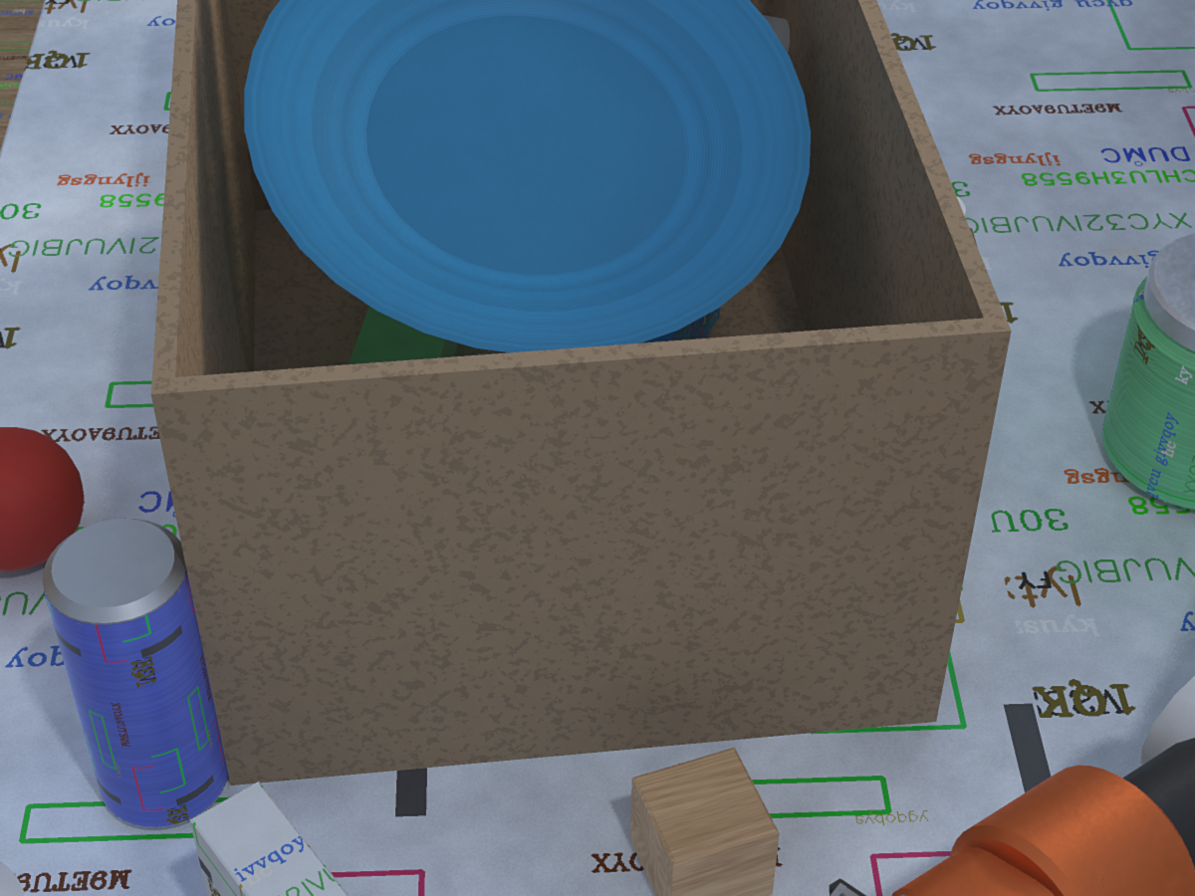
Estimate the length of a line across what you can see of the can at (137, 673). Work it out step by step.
Real size: about 5.1 cm
Endpoints: (71, 687), (205, 659)
Size in the image = sqrt((205 - 71)^2 + (687 - 659)^2) = 137 px
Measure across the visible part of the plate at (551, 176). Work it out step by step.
Real size: about 22.9 cm
Endpoints: (256, 176), (808, 176)
Size in the image = 808 - 256 = 552 px
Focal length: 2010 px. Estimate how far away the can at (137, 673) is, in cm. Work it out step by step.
Depth = focal length * real size / size in the image = 2010 * 5.1 / 137 = 74.8 cm
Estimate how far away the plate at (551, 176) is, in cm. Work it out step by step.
Depth = focal length * real size / size in the image = 2010 * 22.9 / 552 = 83.4 cm
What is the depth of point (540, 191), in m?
0.849
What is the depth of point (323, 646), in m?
0.781
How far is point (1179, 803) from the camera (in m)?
0.665
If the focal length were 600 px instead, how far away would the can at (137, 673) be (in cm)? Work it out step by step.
Depth = focal length * real size / size in the image = 600 * 5.1 / 137 = 22.3 cm
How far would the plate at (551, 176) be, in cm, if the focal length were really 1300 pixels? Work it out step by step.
Depth = focal length * real size / size in the image = 1300 * 22.9 / 552 = 53.9 cm
